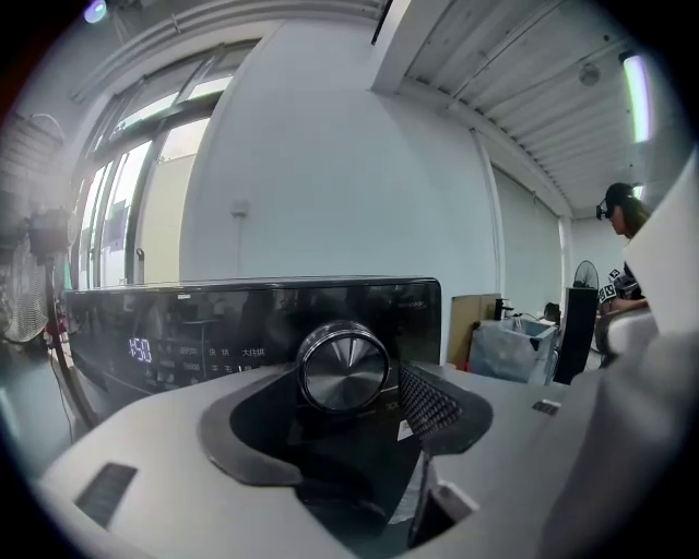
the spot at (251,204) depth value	756 millimeters
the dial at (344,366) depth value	90 millimeters
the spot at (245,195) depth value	744 millimeters
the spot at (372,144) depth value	885 millimeters
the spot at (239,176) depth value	727 millimeters
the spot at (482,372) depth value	961 millimeters
